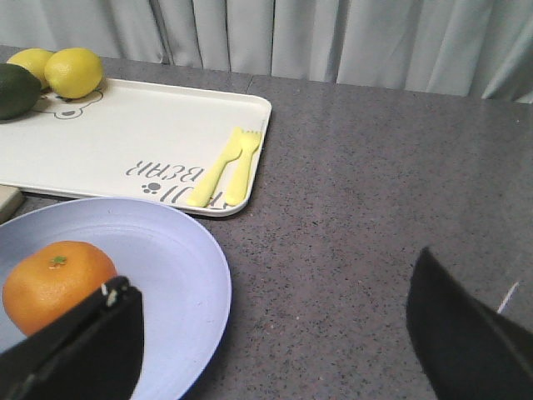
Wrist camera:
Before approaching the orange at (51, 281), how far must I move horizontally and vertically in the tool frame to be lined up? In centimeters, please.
14.5cm left, 8.1cm down
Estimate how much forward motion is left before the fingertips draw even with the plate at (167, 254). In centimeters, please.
22.4cm
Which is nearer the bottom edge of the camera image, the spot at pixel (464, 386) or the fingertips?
the spot at pixel (464, 386)
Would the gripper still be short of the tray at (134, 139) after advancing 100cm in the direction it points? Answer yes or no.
no
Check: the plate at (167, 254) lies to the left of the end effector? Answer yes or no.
yes
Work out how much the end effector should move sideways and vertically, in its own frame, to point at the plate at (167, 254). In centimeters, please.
9.0cm left, 11.1cm down
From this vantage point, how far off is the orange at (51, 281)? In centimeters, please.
27.3cm
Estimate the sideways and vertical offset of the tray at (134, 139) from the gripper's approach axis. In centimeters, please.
17.0cm left, 5.2cm down
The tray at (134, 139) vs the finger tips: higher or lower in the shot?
higher
